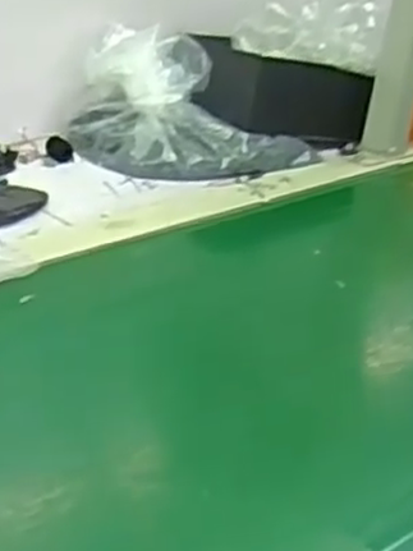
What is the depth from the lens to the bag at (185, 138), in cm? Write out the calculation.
Edges: (87, 90), (315, 155)
Actual size across the view ≈ 27.3 cm
Apparent size = √((315 − 87)² + (155 − 90)²) = 237 px
Focal length ≈ 890 px
Distance from the camera = focal length × actual size / apparent size = 890 × 27.3 / 237 = 102.5 cm
